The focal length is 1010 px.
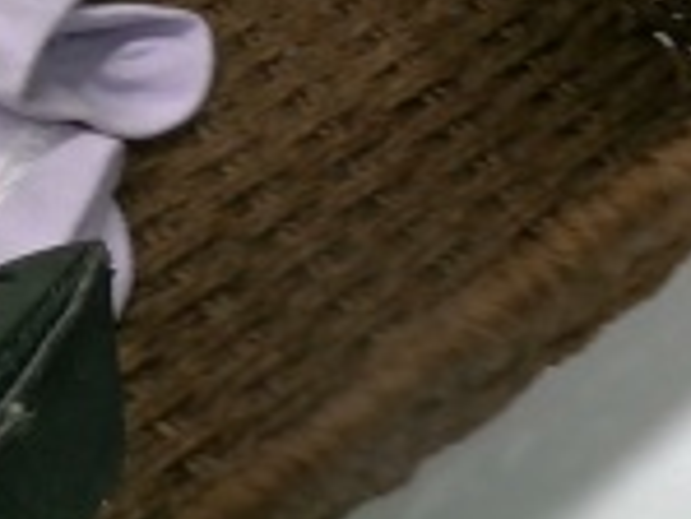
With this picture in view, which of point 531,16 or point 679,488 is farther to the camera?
point 531,16

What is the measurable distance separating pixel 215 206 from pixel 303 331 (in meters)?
0.039

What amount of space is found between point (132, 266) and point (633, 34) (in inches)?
5.96

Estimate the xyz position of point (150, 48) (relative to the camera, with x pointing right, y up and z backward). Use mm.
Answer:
(-49, 54, -257)

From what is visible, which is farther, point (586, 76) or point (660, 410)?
point (586, 76)

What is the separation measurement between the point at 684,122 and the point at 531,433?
3.85 inches

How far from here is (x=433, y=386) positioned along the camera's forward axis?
12.6 cm

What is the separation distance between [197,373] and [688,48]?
0.156 metres

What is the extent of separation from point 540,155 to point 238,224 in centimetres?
8.1

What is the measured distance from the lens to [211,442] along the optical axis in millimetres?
228

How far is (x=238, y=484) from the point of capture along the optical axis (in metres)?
0.120

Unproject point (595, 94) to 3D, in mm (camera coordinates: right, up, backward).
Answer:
(69, 45, -270)

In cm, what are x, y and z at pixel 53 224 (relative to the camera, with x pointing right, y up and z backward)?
(-6.5, 0.8, -22.7)

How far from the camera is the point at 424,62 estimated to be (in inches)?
10.70

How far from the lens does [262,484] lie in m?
0.120

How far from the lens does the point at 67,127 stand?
0.237 meters

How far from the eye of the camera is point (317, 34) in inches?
10.72

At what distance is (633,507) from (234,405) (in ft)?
0.311

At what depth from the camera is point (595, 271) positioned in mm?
133

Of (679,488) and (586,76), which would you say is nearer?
(679,488)

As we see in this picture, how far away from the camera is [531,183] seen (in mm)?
259
